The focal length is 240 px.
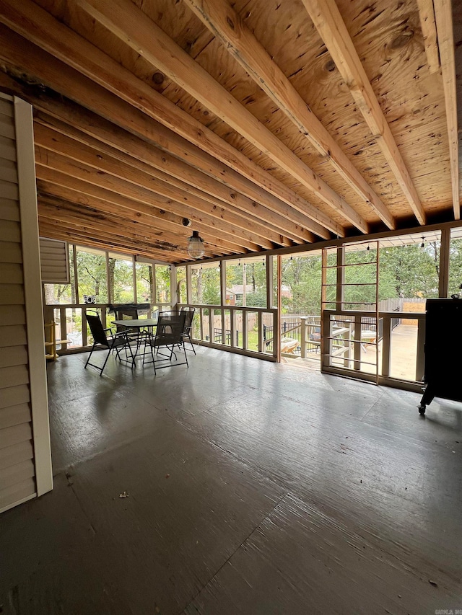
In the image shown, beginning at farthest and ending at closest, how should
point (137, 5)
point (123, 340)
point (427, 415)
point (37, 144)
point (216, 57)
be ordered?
point (123, 340), point (427, 415), point (37, 144), point (216, 57), point (137, 5)

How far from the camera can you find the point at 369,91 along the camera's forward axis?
1.44 meters

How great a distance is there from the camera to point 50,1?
44.3 inches

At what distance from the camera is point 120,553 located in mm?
1230

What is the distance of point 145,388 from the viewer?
11.3 feet

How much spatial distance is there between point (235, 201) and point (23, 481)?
10.5 feet

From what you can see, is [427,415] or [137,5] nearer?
[137,5]

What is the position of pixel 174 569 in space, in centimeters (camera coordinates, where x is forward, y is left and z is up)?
(116, 28, -129)

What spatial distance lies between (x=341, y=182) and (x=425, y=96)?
1.05 m

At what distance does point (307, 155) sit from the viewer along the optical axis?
2.16m

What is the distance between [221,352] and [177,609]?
4809 mm

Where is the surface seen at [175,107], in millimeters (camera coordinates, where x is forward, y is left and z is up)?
(1694, 398, 1446)

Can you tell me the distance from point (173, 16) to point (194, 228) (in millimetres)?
3027

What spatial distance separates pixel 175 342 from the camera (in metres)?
4.41

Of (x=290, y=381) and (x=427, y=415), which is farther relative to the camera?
(x=290, y=381)

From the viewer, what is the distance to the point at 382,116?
5.44ft

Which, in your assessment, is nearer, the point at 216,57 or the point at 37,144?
the point at 216,57

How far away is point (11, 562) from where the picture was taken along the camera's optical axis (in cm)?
120

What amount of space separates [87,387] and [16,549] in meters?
2.41

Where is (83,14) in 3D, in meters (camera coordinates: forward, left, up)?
(1.17, 0.73, 1.46)

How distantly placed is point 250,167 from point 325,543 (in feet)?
9.31

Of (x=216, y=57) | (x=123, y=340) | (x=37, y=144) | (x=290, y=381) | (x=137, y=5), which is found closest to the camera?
(x=137, y=5)

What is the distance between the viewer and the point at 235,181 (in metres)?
2.53
